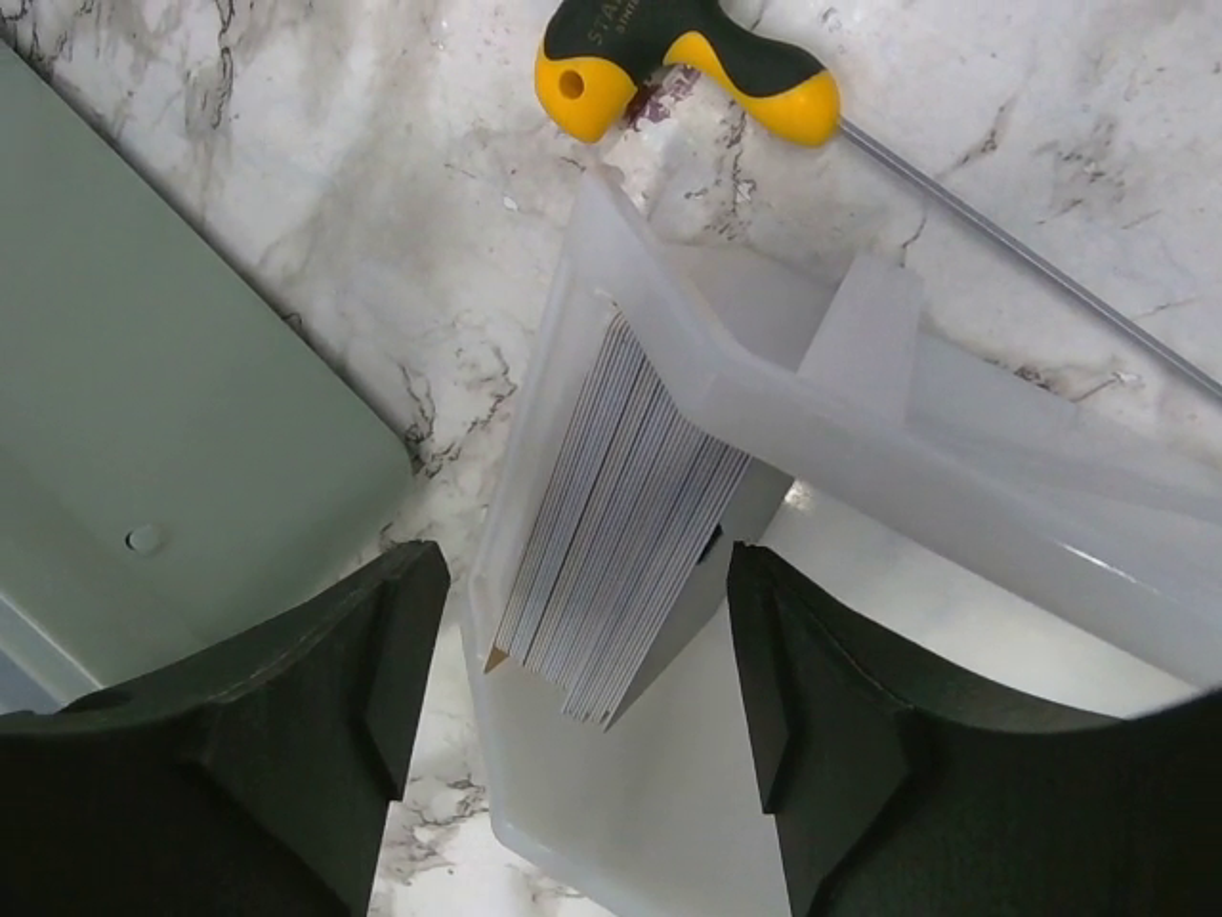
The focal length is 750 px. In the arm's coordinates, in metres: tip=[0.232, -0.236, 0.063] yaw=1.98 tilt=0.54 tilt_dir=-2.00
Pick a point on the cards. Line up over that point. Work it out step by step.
Cards: at (615, 526)
Where the gripper would land: (583, 562)
Gap right in the image ≈ 0.010 m
Gap up in the image ≈ 0.014 m
Image right, in the arm's axes = (cos(yaw), sin(yaw)) = (cos(1.98), sin(1.98)) = (-0.398, 0.917)
Image up, in the arm's axes = (-sin(yaw), cos(yaw)) = (-0.917, -0.398)
Move = gap right × image right + gap up × image up = 0.010 × (-0.398, 0.917) + 0.014 × (-0.917, -0.398) = (-0.017, 0.004) m
Goal = tip + move = (0.232, -0.236) + (-0.017, 0.004) = (0.215, -0.232) m
Length of the move = √((-0.017)² + 0.004²) = 0.017 m
Already lined up (within 0.02 m)? 0.017 < 0.02, so yes
